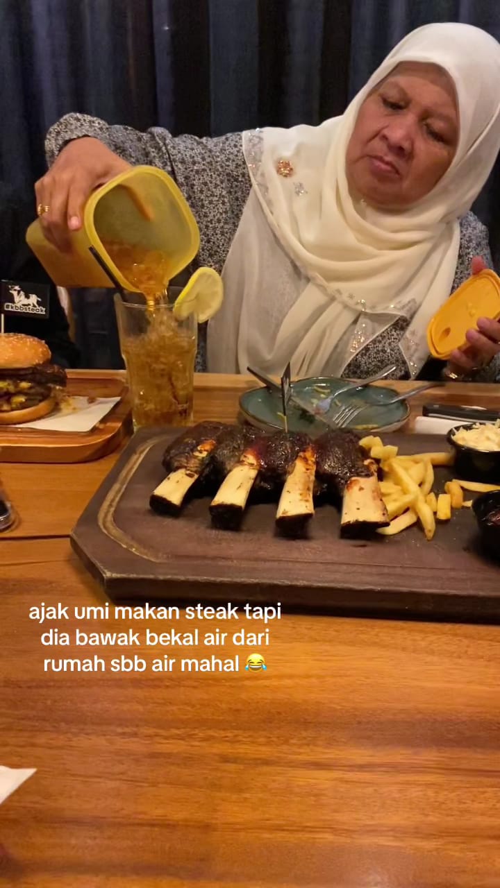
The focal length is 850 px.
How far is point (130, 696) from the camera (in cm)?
64.1
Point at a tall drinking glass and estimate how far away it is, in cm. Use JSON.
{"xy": [157, 361], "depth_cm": 97.3}
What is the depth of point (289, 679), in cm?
65.6
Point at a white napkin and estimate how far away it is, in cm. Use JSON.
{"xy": [73, 415], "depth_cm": 99.1}
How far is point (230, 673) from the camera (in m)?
0.66
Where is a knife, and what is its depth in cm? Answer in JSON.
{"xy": [292, 396], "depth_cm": 103.1}
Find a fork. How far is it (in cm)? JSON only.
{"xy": [357, 409], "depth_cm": 101.1}
